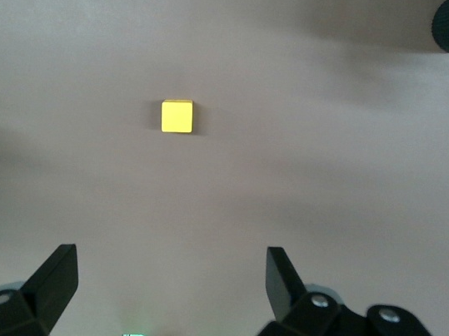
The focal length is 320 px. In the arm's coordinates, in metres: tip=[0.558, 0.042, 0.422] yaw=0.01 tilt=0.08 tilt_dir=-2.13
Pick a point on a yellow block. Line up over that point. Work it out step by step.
Yellow block: pixel (176, 116)
Where the gripper would land: (197, 128)
Gap right in the image ≈ -0.033 m
Gap up in the image ≈ 0.028 m
Image right, in the arm's axes = (cos(yaw), sin(yaw)) = (cos(0.01), sin(0.01)) = (1.000, 0.010)
Image up, in the arm's axes = (-sin(yaw), cos(yaw)) = (-0.010, 1.000)
Move = gap right * image right + gap up * image up = -0.033 * (1.000, 0.010) + 0.028 * (-0.010, 1.000) = (-0.033, 0.028) m
New position = tip + move = (0.558, 0.042) + (-0.033, 0.028) = (0.525, 0.070) m
Distance to move = sqrt((-0.033)^2 + 0.028^2) = 0.043 m
Lined up before the move (within 0.02 m)? 0.043 >= 0.02, so no
